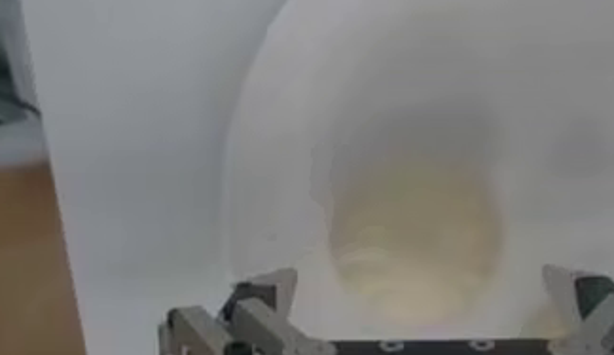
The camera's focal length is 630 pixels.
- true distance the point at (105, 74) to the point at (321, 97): 11.2 centimetres
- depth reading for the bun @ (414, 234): 30.7 centimetres
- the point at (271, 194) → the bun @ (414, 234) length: 7.2 centimetres
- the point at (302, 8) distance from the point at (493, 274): 15.9 centimetres
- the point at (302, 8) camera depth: 29.3 centimetres
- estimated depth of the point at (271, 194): 30.9 centimetres
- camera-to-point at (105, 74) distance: 32.8 centimetres
